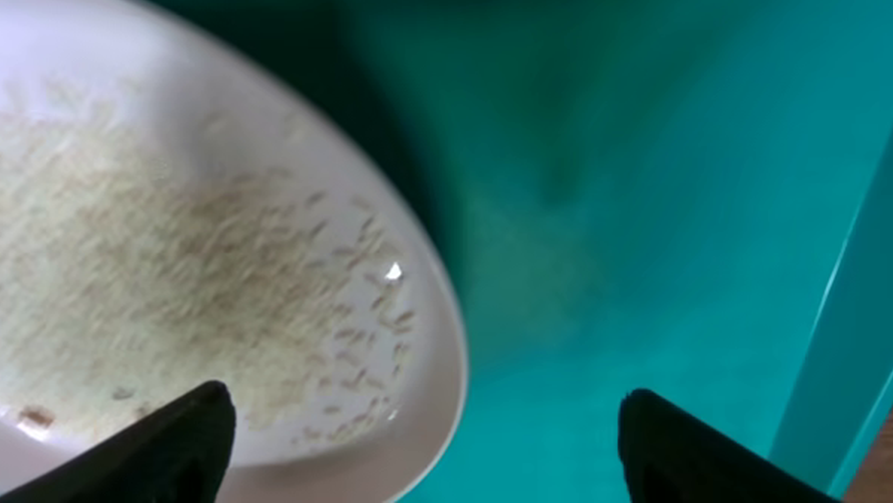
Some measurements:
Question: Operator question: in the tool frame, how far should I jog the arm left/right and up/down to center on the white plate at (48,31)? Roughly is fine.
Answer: Left by 8 centimetres; up by 7 centimetres

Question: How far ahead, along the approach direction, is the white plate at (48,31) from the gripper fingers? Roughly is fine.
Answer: 3 centimetres

